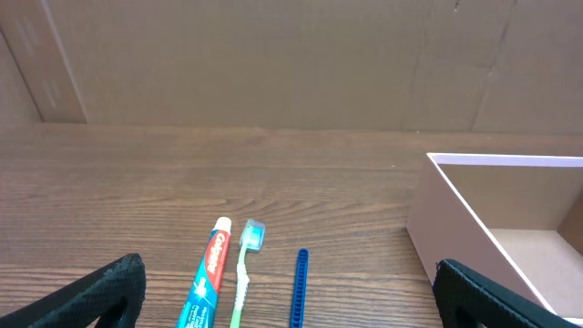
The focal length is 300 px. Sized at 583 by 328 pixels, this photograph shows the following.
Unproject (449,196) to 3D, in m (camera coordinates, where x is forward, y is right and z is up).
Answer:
(0.268, 0.143, -0.029)

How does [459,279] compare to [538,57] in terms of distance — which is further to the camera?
[538,57]

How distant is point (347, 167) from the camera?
0.485 m

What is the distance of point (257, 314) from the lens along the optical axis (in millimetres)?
260

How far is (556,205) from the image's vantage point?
34.0cm

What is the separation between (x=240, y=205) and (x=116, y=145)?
0.999 ft

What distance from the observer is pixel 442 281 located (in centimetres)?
9.1

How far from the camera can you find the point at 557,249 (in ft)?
1.099

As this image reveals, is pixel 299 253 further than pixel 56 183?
No

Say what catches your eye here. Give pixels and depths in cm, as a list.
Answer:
- cardboard wall (272, 55): 54.3 cm

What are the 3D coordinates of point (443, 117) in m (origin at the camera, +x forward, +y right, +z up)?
(0.607, 0.311, 0.097)

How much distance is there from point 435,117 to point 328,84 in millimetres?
236

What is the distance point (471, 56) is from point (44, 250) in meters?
0.707

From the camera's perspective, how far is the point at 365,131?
61.2 cm

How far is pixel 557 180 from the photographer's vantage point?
32.2cm

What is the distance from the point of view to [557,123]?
612mm

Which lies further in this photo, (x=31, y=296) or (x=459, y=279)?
(x=31, y=296)

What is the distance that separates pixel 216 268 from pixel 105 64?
19.09 inches
